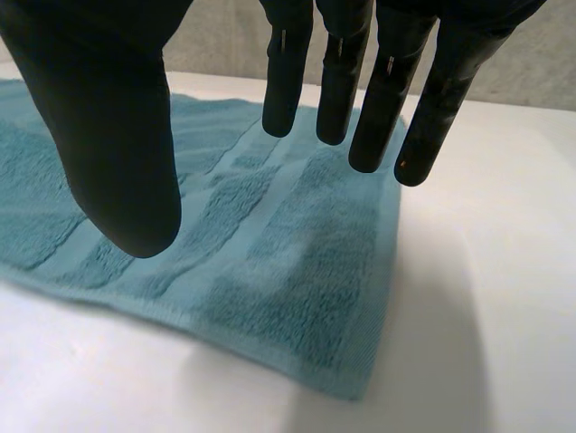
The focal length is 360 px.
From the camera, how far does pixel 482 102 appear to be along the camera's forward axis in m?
0.610

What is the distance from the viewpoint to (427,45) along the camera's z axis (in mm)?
603

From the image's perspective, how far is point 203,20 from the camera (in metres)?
0.701

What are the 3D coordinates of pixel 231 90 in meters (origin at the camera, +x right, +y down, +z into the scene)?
(-0.102, -0.230, 0.644)

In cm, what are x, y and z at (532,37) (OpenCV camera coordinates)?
(38.4, -28.1, 55.7)

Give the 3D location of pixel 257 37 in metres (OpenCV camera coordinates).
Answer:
(-0.060, -0.347, 0.685)

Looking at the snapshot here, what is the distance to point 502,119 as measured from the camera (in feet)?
1.711

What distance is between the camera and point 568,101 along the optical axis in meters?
0.583

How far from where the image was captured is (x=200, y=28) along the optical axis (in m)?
0.711

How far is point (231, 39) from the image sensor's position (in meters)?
0.703

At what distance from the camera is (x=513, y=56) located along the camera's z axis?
57.6 centimetres

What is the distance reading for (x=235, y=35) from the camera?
2.284 feet

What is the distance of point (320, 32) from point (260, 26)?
0.388 ft
